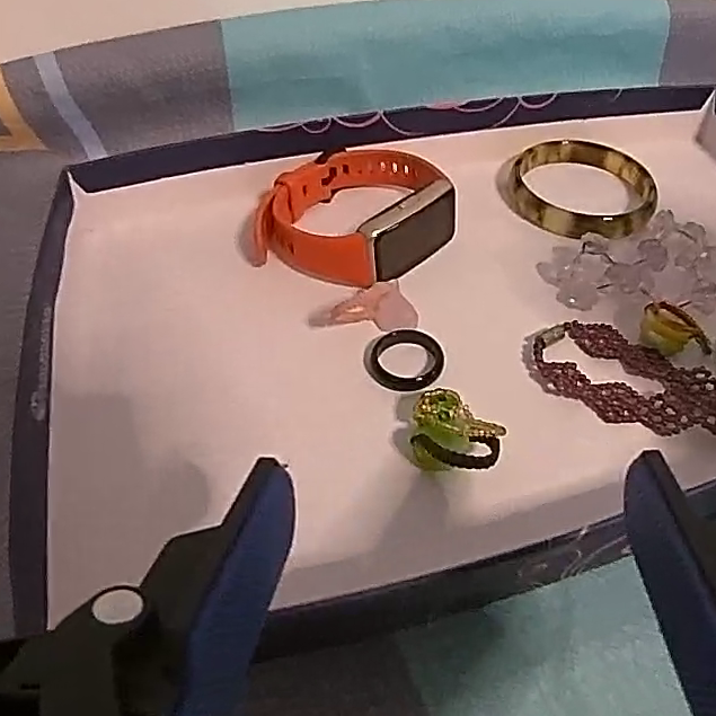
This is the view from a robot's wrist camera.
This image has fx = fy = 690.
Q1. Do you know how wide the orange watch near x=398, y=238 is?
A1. 7.1 cm

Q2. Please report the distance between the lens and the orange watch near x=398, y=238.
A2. 22.7 cm

